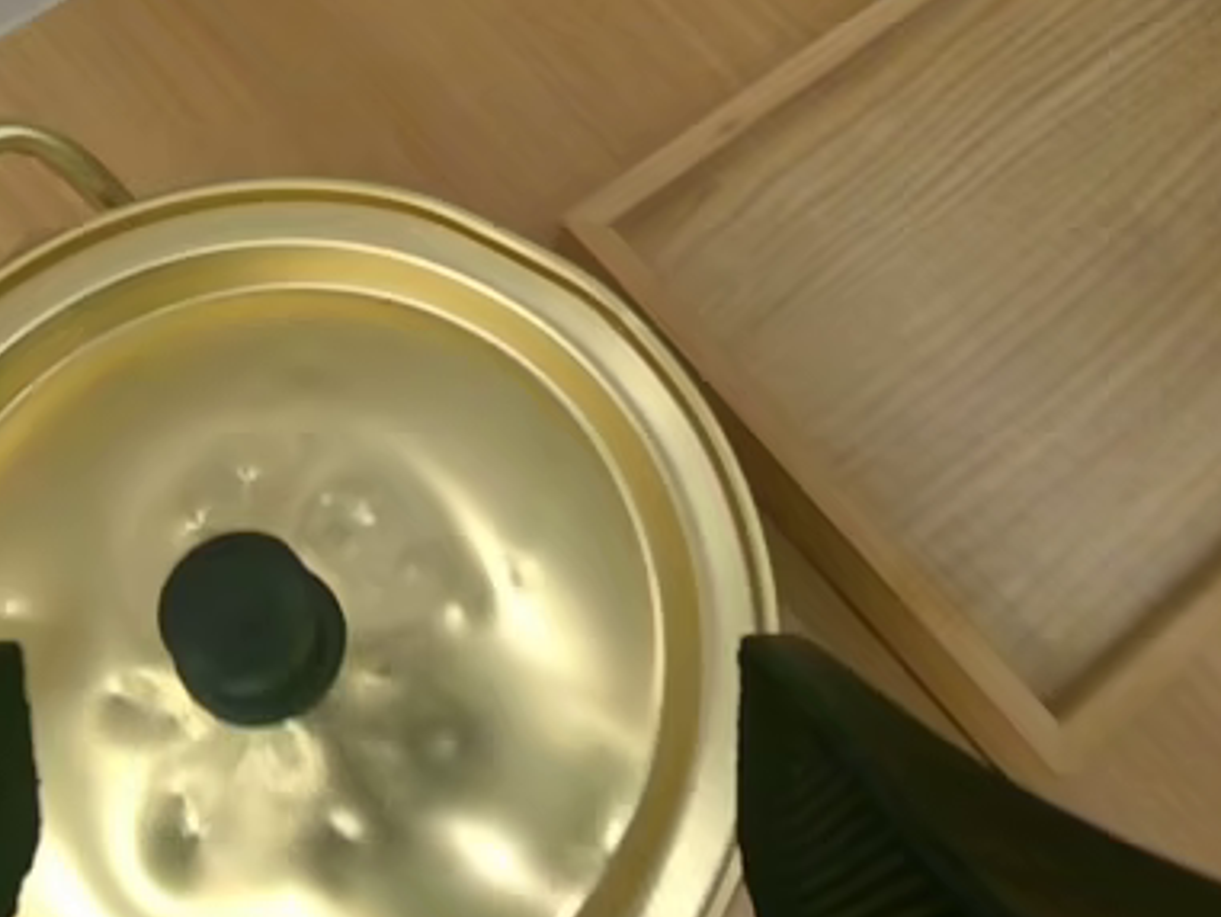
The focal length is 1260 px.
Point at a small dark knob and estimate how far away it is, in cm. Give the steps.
Pixel: (248, 623)
Opposite edges: (209, 540), (295, 712)
Size in pixels = sqrt((295 - 209)**2 + (712 - 540)**2) = 192 px
Real size ~ 2.9 cm
Depth = focal length * real size / size in pixels = 1260 * 2.9 / 192 = 19.0 cm
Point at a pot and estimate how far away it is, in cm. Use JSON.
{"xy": [360, 540], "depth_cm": 21.2}
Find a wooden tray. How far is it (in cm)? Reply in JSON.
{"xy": [1081, 270], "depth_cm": 30.2}
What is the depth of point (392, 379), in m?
0.223
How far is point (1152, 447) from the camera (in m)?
0.287
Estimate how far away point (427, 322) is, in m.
0.227
